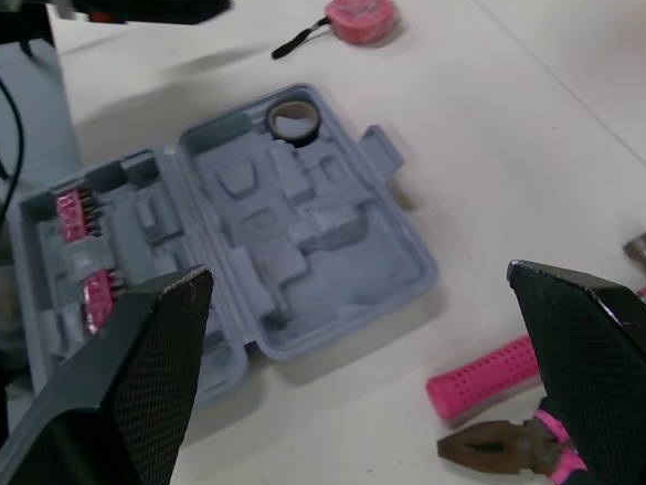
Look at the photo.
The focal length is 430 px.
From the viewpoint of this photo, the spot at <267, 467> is 0.239 m away.
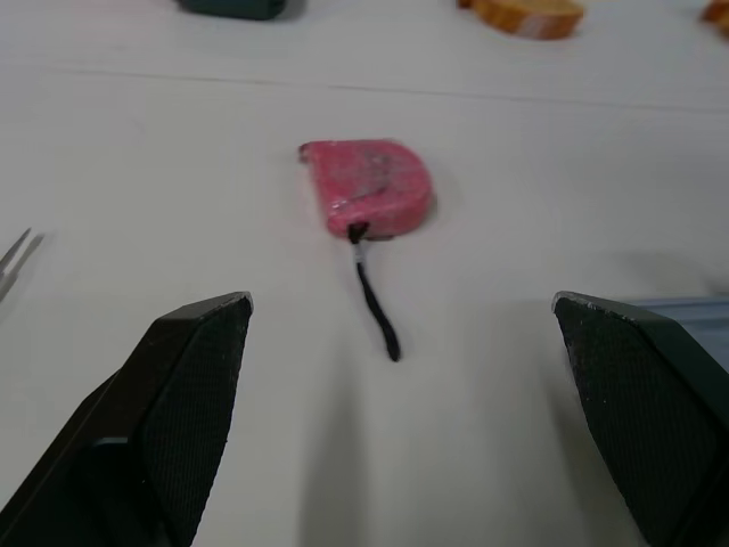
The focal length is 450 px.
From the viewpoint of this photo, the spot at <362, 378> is 0.163 m away.
